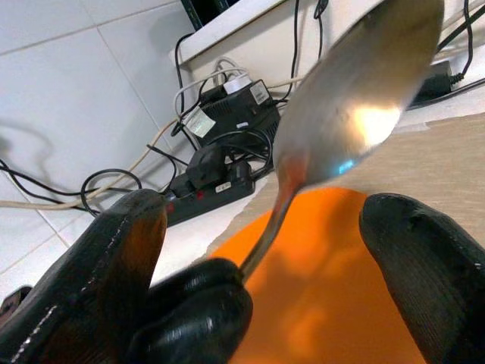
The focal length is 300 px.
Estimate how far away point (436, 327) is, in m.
0.067
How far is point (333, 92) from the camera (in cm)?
9.3
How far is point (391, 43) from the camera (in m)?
0.084
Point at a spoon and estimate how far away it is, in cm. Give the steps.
Position in the image: (352, 87)
Opposite edges: (295, 95), (362, 159)
Size in the image = √((362 - 295)² + (159 - 95)²) = 93 px
Physical size ≈ 3.0 cm
Depth = focal length × physical size / size in the image = 300 × 3.0 / 93 = 9.7 cm
